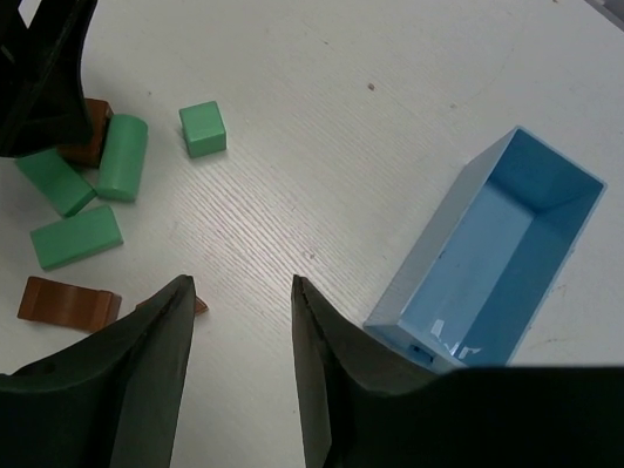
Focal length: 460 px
- If the gripper visits the green bar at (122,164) and then comes home, is the outward part of the trip rightward as seen from the wrist camera?
= no
- If someone said the camera shows the green bar on the gripper's left, would you disagree or agree?
= agree
